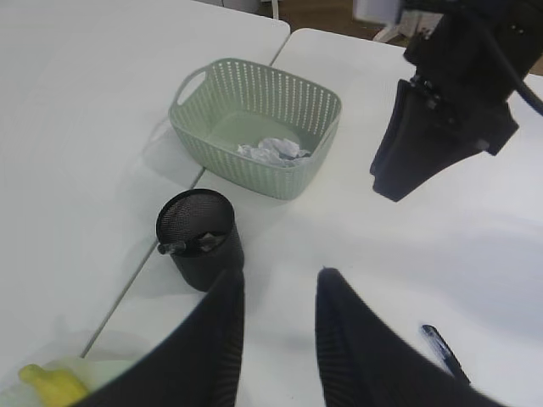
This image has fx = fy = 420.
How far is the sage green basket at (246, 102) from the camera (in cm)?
60.0
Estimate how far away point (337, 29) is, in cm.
186.3
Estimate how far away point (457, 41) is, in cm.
23.9
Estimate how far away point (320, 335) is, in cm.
11.0
